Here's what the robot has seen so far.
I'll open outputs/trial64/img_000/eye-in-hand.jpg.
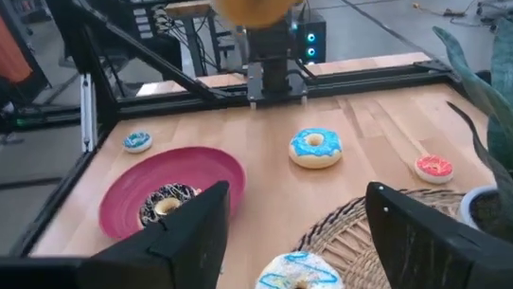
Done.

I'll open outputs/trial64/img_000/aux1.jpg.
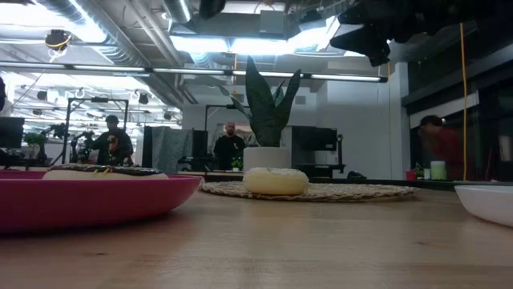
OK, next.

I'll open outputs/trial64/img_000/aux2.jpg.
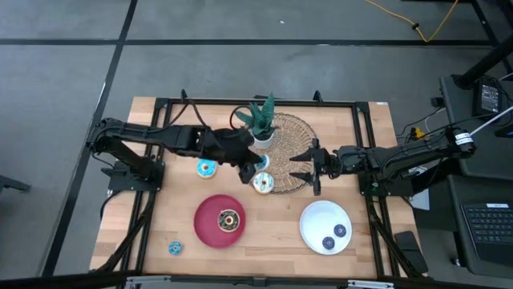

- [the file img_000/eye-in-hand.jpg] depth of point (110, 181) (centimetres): 51.2
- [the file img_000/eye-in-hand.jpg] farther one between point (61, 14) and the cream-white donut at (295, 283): point (61, 14)
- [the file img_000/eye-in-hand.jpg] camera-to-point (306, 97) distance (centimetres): 64.2
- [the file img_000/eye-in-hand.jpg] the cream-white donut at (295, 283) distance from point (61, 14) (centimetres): 59.2
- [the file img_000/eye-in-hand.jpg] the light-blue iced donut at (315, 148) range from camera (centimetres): 46.5
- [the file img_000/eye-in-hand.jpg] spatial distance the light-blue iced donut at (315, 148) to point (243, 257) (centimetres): 19.9
